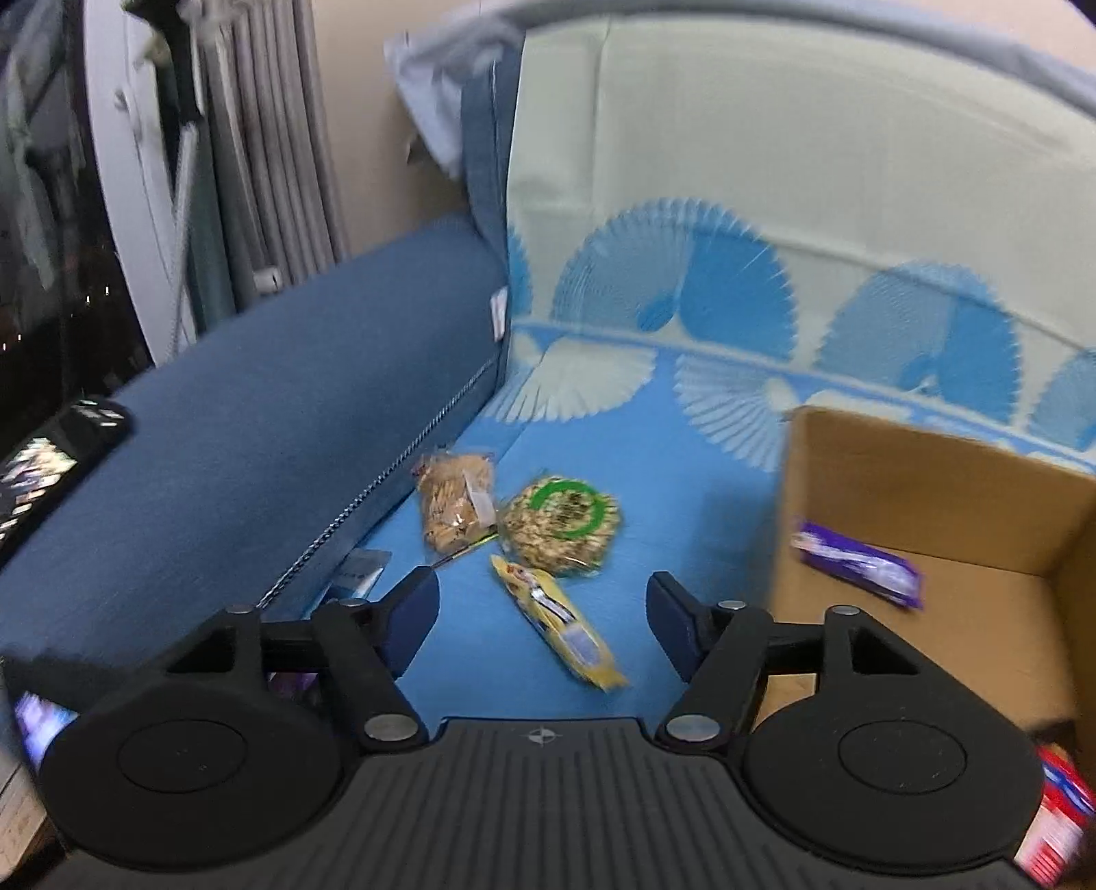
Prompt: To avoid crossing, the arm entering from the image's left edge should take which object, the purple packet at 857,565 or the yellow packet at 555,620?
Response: the yellow packet

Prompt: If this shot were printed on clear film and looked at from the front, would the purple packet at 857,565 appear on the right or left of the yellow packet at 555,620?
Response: right

